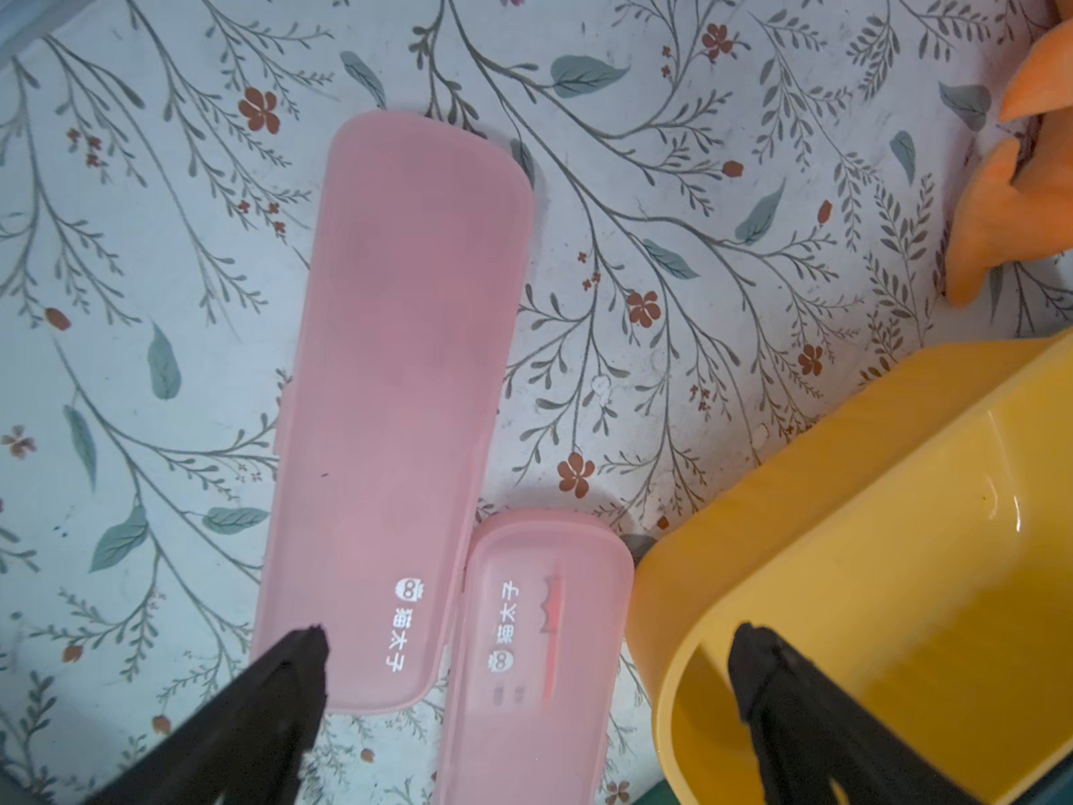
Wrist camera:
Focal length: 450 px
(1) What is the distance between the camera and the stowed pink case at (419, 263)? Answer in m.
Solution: I'd estimate 0.179 m.
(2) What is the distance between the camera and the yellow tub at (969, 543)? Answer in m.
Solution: I'd estimate 0.242 m.
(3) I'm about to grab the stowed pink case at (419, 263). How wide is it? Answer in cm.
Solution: Maybe 8.2 cm.
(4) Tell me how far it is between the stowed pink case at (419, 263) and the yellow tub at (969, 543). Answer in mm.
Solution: That's roughly 312 mm.
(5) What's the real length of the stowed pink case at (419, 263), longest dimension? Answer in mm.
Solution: Maybe 230 mm.
